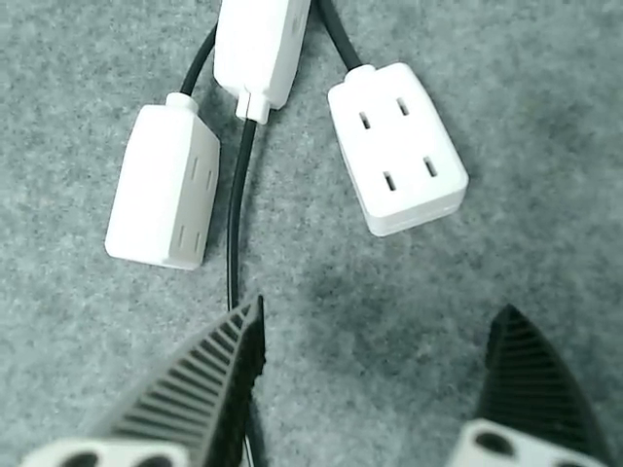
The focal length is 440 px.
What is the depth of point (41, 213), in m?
0.168
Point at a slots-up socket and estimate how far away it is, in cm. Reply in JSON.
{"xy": [395, 146], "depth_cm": 12.8}
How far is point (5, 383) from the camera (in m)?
0.161
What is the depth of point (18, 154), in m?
0.173
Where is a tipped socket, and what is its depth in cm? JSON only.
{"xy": [161, 186], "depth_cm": 13.2}
